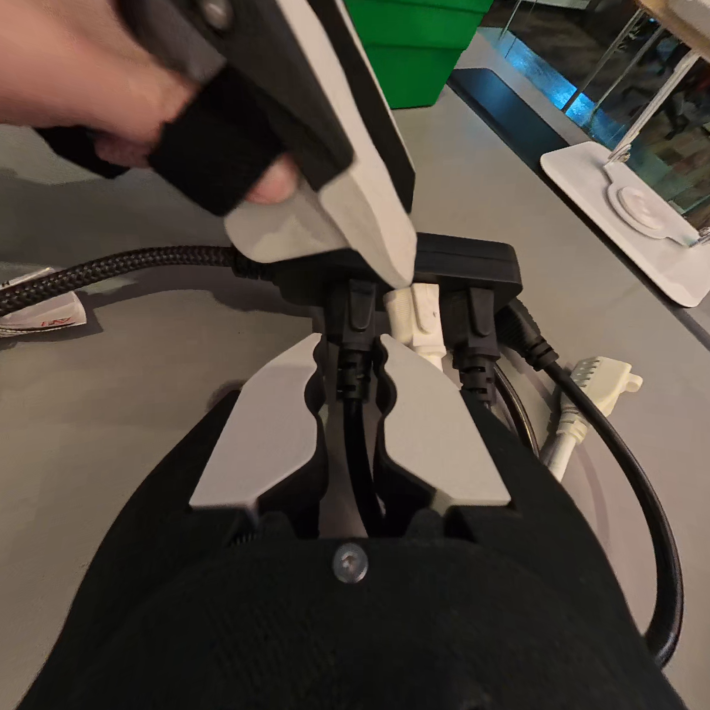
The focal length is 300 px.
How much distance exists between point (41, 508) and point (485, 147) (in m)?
0.44

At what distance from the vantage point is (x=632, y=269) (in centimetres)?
30.5

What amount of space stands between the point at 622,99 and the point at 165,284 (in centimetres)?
440.9

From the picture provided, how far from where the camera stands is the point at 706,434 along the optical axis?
0.23m

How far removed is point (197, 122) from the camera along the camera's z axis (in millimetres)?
76

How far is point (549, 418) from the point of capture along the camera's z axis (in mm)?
200

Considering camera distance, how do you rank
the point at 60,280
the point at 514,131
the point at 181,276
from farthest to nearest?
the point at 514,131
the point at 181,276
the point at 60,280

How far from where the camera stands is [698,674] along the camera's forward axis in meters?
0.16

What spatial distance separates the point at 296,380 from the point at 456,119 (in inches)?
14.94

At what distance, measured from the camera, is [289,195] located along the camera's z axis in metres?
0.09

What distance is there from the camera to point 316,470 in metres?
0.07

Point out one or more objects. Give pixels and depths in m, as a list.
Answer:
- black plug [355,311]: 0.130 m
- white plug [416,311]: 0.135 m
- loose white connector [603,380]: 0.190 m

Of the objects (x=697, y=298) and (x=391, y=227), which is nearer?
(x=391, y=227)

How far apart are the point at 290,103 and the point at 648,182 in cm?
340.5

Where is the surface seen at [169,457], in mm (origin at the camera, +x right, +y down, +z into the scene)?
(-46, 25, 73)

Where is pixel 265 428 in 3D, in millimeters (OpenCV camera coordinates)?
(-25, 20, 82)

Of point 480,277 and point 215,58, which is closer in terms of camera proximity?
point 215,58

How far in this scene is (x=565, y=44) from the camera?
310.6 centimetres
